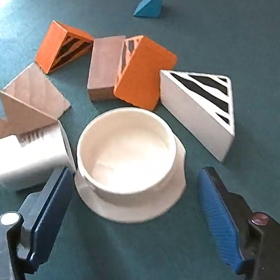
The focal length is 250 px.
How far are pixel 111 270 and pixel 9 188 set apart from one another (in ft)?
0.235

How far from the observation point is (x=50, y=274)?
4.24 inches

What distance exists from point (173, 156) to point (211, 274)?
6.3 cm

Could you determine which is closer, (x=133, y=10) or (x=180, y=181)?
(x=180, y=181)

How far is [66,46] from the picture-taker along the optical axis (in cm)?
18.3

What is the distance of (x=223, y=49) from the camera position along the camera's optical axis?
0.631ft

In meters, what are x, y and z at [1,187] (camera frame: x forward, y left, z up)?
(0.136, 0.086, -0.033)

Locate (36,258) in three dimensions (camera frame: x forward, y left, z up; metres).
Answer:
(0.068, 0.032, -0.039)

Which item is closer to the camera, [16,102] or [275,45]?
[16,102]

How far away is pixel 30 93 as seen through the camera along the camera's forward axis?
15.2cm

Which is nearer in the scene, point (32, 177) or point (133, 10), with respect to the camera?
point (32, 177)

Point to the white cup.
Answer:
[128,154]

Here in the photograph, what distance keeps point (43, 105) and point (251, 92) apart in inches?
5.79

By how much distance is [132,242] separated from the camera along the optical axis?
116mm

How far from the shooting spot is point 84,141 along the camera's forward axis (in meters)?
0.126

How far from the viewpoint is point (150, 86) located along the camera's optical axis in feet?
0.505

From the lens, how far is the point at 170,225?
12.0 cm

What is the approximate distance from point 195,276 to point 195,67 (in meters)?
0.145
